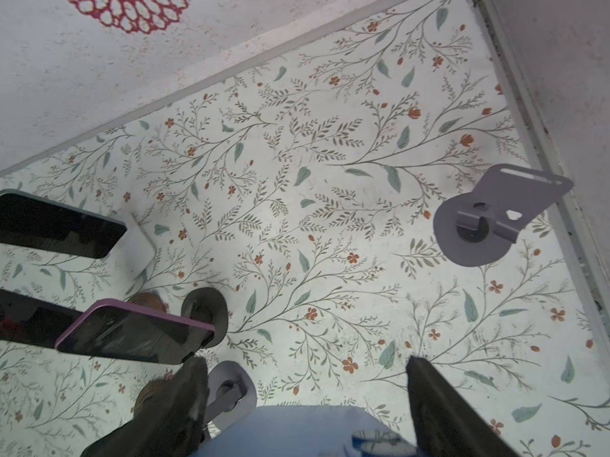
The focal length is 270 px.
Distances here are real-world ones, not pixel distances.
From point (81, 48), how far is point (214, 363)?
19.29 inches

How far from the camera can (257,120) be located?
42.8 centimetres

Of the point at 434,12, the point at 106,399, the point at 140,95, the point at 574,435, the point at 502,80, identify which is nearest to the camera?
the point at 574,435

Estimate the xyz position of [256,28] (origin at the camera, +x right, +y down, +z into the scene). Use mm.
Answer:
(-79, -308, 431)

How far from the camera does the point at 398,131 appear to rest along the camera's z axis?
1.187ft

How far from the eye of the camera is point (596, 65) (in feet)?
0.876

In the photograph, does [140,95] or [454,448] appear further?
[140,95]

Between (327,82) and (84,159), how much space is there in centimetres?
49.3

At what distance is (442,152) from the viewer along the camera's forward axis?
342mm

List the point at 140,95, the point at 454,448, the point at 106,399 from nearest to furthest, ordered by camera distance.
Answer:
the point at 454,448 → the point at 106,399 → the point at 140,95

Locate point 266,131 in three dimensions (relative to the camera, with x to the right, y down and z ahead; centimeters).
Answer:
(-6.1, -14.4, 42.1)

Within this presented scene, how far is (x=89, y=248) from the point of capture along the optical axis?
1.353ft

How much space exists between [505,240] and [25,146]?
0.884 m

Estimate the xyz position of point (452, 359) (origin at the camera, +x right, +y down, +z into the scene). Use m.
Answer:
(0.172, 0.143, 0.314)

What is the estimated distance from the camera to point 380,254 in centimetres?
35.1

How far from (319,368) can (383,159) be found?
0.903 ft

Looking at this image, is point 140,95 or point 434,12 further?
point 140,95

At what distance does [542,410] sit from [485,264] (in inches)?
5.84

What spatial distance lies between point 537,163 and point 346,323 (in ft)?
0.964

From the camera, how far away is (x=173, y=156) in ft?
1.533

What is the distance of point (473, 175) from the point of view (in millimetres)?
329

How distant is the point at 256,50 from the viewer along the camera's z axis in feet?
1.499

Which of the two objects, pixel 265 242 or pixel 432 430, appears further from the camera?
pixel 265 242
